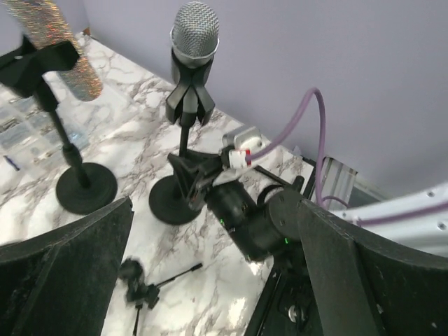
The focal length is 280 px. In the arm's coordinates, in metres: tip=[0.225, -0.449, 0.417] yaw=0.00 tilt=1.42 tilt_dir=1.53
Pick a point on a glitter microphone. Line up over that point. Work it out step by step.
Glitter microphone: pixel (44, 24)
Where the gripper would land: (168, 295)
Error right in the image ≈ -0.157 m
Error up in the image ≈ 0.190 m
Image right, in the arm's axes = (cos(yaw), sin(yaw)) = (cos(0.00), sin(0.00)) = (1.000, 0.000)
Image up, in the arm's axes = (-sin(yaw), cos(yaw)) = (0.000, 1.000)
Move = error right * image right + error up * image up = -0.157 * (1.000, 0.000) + 0.190 * (0.000, 1.000) = (-0.157, 0.190) m
Target = tip + move = (0.225, -0.449) + (-0.157, 0.190) = (0.068, -0.259) m
Length of the move = sqrt((-0.157)^2 + 0.190^2) = 0.246 m
Already lined up (within 0.02 m)? 0.246 >= 0.02, so no
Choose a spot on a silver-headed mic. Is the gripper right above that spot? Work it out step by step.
Silver-headed mic: pixel (193, 34)
Where the gripper would land: (168, 295)
Error right in the image ≈ -0.019 m (measured in the arm's xy plane; from this camera angle, the point appears right of the landing spot)
Error up in the image ≈ 0.196 m
Image right, in the arm's axes = (cos(yaw), sin(yaw)) = (cos(0.00), sin(0.00)) = (1.000, 0.000)
Image up, in the arm's axes = (-sin(yaw), cos(yaw)) = (0.000, 1.000)
Move = error right * image right + error up * image up = -0.019 * (1.000, 0.000) + 0.196 * (0.000, 1.000) = (-0.019, 0.196) m
Target = tip + move = (0.225, -0.449) + (-0.019, 0.196) = (0.206, -0.253) m
Length of the move = sqrt((-0.019)^2 + 0.196^2) = 0.197 m
Lined up (within 0.02 m)? 0.197 >= 0.02, so no
